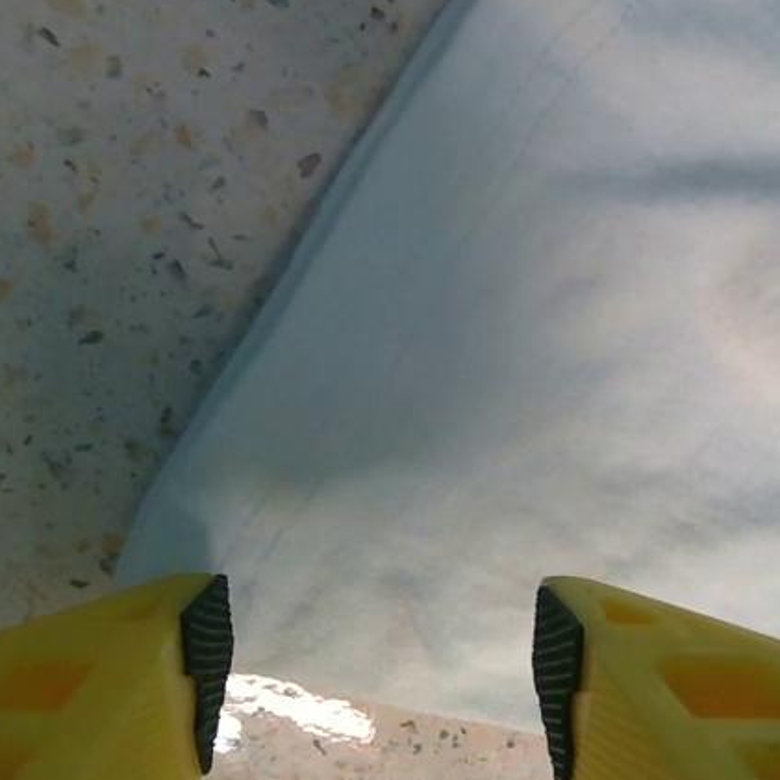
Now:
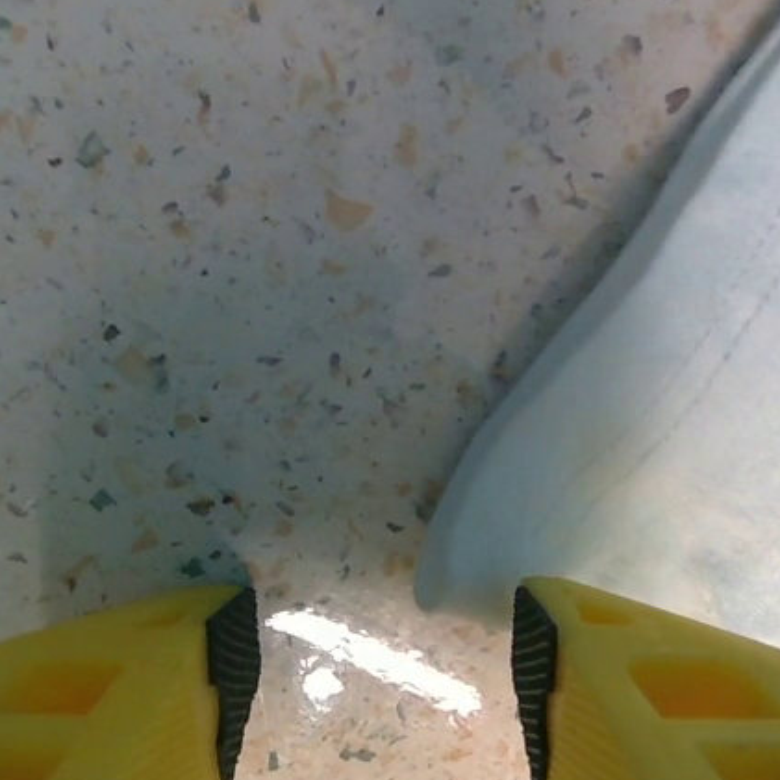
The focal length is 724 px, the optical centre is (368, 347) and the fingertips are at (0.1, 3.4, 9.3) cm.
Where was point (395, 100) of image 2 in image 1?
[20, 182]
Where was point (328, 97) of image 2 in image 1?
out of view
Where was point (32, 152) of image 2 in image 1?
out of view
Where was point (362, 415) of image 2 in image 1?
[28, 481]
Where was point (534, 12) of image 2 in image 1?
[154, 93]
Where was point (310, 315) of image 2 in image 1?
out of view
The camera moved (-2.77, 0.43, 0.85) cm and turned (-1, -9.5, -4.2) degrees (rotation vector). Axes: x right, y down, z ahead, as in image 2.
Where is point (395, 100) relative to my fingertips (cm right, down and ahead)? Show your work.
In image 1: (20, 182)
Lens distortion: small
Corrected for the turn = (20, 182) rotated by (1, 9.5, 4.2) degrees = (169, 160)
Disparity in x = 169 - 395 = -226 px
Pixels from centre = 169 - 368 = -199 px
Depth = (focal length * move right - pixels from centre * move ahead) / disparity = (724 * (-2.77) - (-199) * 0.85) / (-226) = (-2005.48 - (-169.15)) / (-226) = -1836.33 / (-226) = 8.1 cm
Right of the camera = (x - centre x) * depth / focal length = (395 - 368) * 8.1 / 724 = 0.3 cm
Down from the camera = (y - centre y) * depth / focal length = (100 - 347) * 8.1 / 724 = -2.8 cm
From the fingertips = (right, down, depth) - fingertips = (0.3, -2.8, 8.1) - (0.1, 3.4, 9.3) = (0.2, -6.2, -1.2) cm
Would the fingertips close on that exact spot? no
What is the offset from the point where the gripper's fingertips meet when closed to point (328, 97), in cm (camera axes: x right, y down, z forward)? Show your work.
In image 1: out of view, so can't triangulate
Estimated depth ~ 7.9 cm
Right of the camera = (x - centre x) * depth / focal length = (328 - 368) * 7.9 / 724 = -0.4 cm
Down from the camera = (y - centre y) * depth / focal length = (97 - 347) * 7.9 / 724 = -2.7 cm
From the fingertips = (right, down, depth) - fingertips = (-0.4, -2.7, 7.9) - (0.1, 3.4, 9.3) = (-0.5, -6.1, -1.4) cm
Would the fingertips close on that exact spot? no
